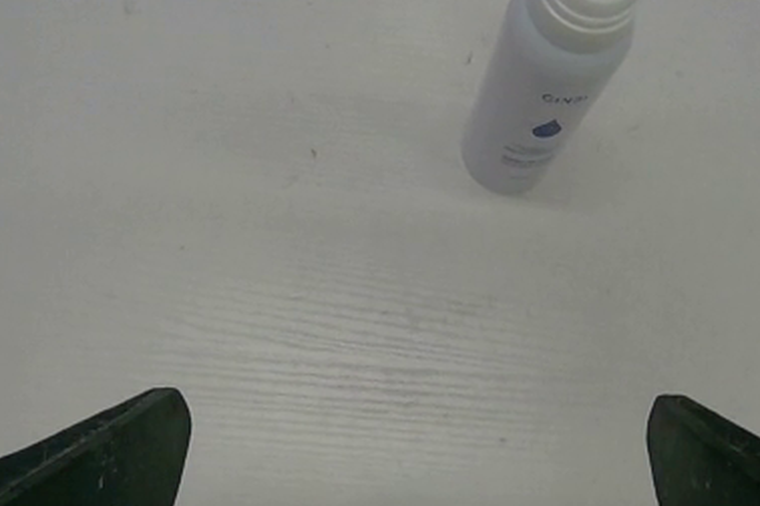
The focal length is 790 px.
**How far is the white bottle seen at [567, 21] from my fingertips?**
About 14.5cm

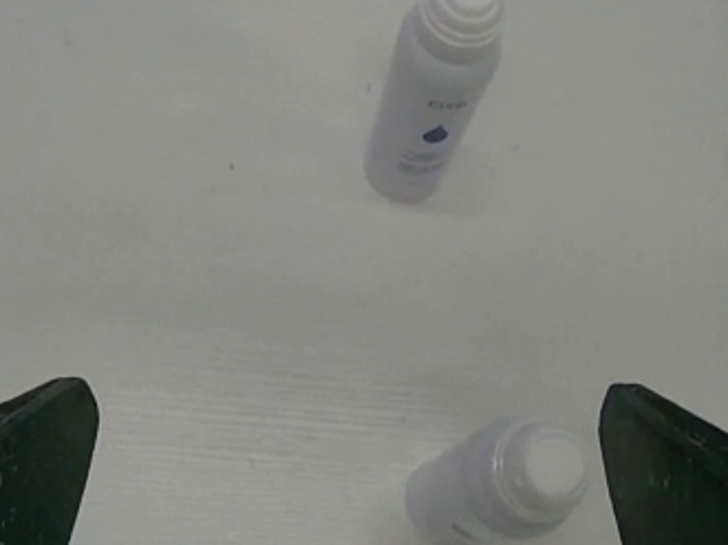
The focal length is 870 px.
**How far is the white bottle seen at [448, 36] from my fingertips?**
About 21.5cm

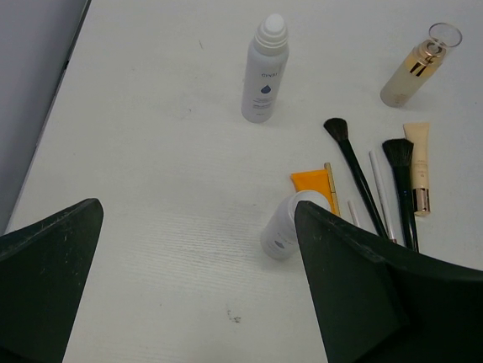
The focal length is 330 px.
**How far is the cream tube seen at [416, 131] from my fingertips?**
About 39.1cm

